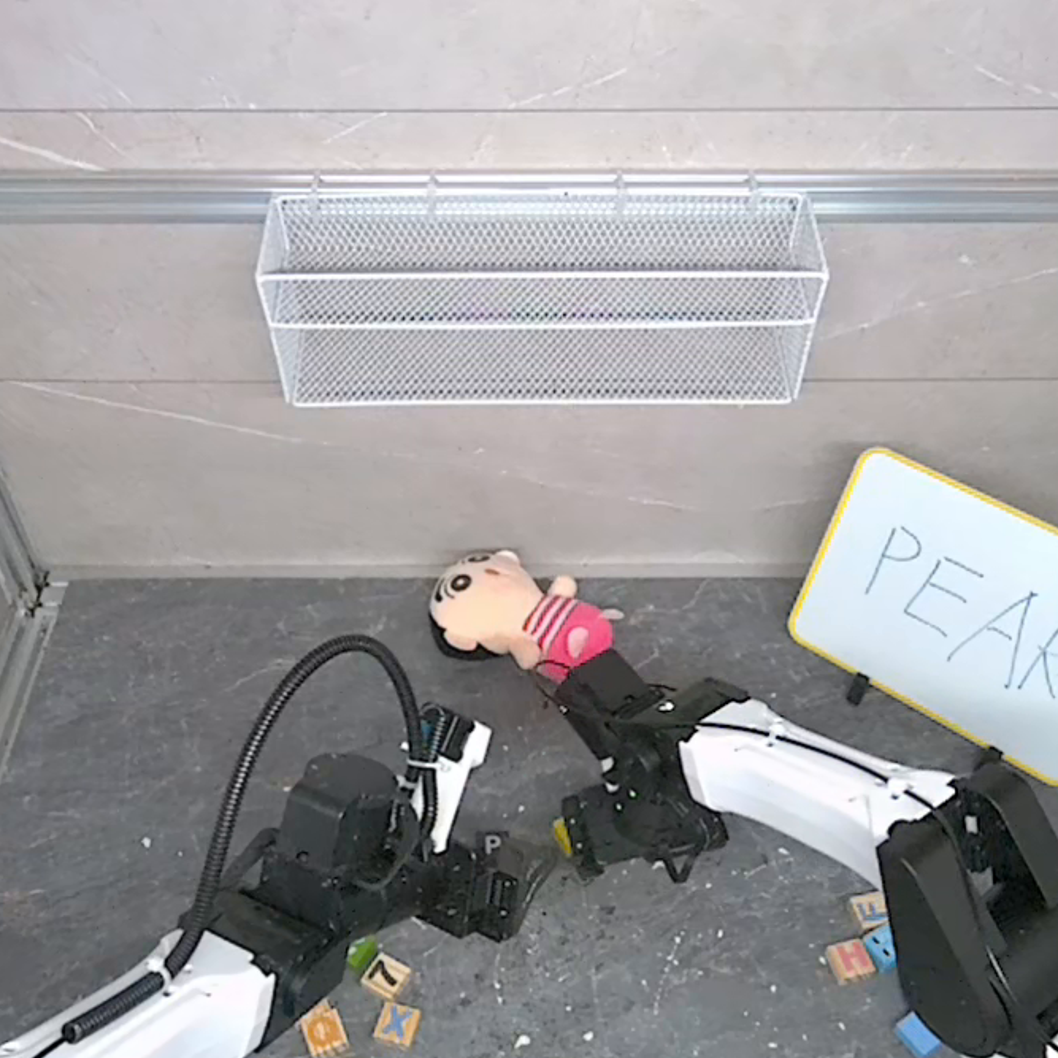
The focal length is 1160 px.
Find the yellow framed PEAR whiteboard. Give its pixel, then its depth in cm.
(1039, 646), 101.9 cm
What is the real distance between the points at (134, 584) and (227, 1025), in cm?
74.5
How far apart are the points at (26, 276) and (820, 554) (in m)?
0.761
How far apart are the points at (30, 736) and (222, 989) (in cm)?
61.9
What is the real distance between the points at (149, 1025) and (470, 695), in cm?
61.7
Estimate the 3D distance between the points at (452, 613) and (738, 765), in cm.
46.9
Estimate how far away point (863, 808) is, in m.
0.625
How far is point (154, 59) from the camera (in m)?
0.863
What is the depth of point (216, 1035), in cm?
58.2
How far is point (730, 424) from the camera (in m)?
1.124
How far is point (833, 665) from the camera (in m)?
1.141
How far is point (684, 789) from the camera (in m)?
0.755
